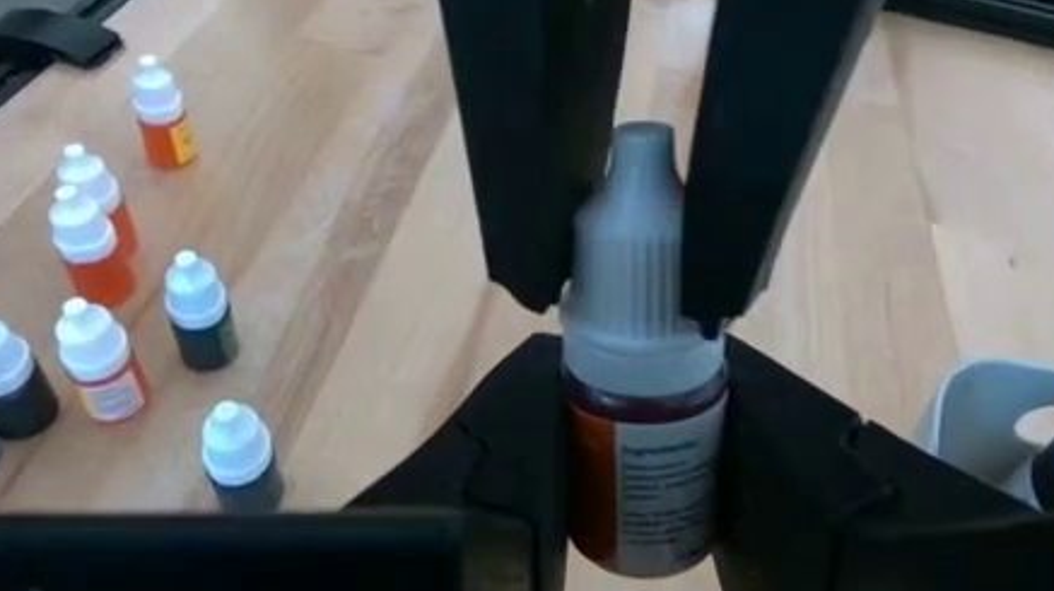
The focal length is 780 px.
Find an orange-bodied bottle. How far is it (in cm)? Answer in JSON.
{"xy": [155, 92], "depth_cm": 30.1}
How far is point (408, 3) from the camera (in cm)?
43.7
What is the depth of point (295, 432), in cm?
24.9
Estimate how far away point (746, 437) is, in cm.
7.9
